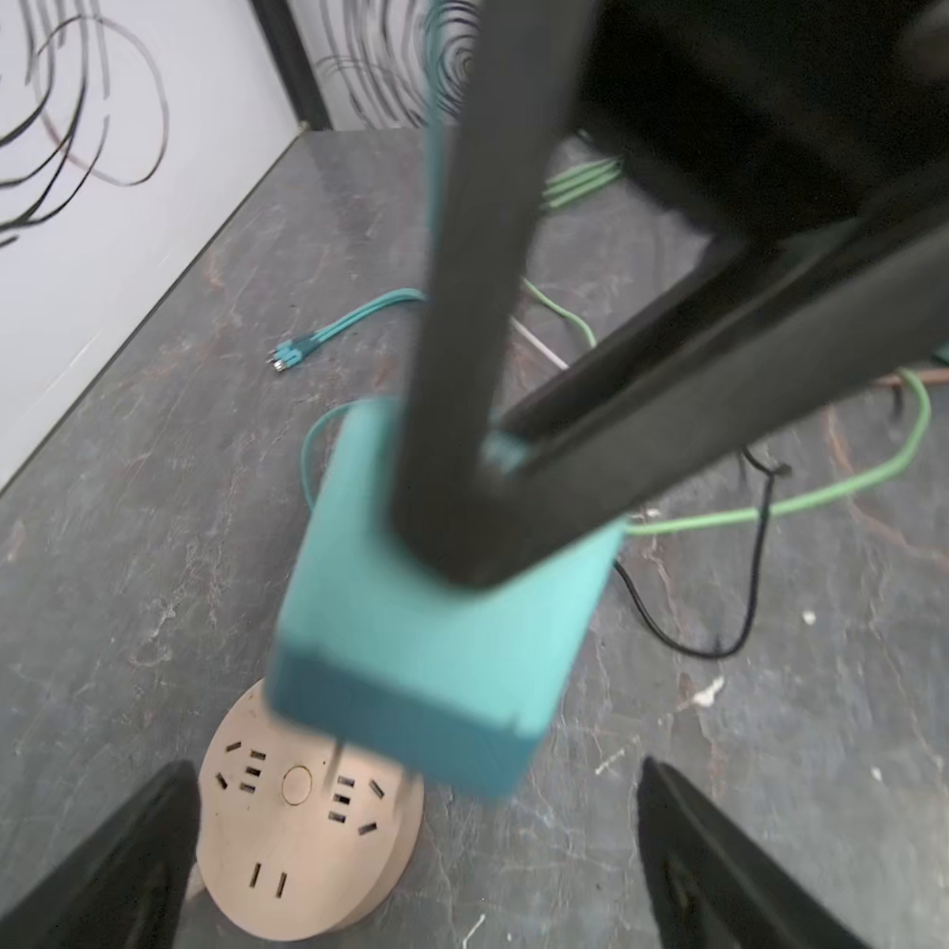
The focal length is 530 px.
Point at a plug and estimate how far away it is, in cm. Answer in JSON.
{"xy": [429, 625], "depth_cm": 7.0}
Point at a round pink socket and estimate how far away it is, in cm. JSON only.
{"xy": [290, 855], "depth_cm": 21.9}
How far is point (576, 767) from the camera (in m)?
0.230
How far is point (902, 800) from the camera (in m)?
0.196
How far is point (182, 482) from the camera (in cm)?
38.5
